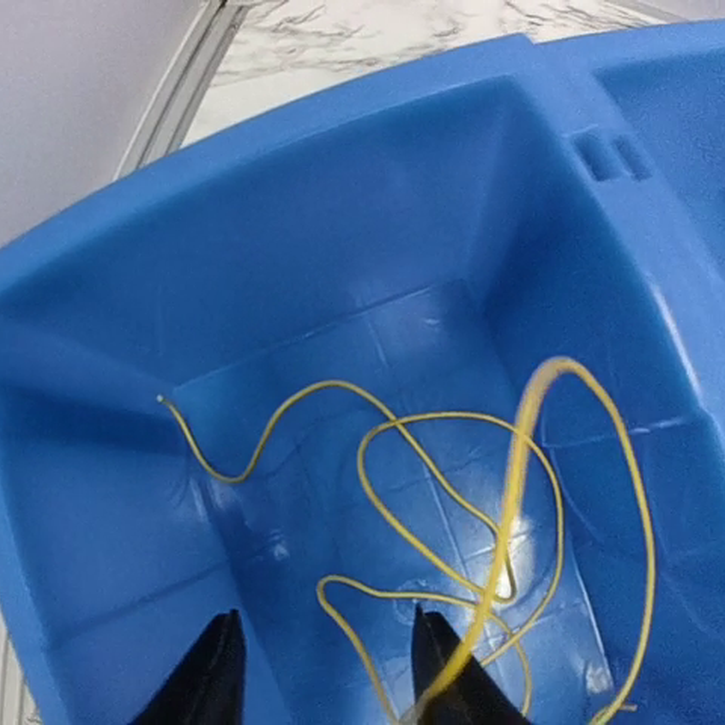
I need to know whether the blue bin at (286, 227) is less than 7 inches from the hand's fingertips. (Y/N)
Answer: Y
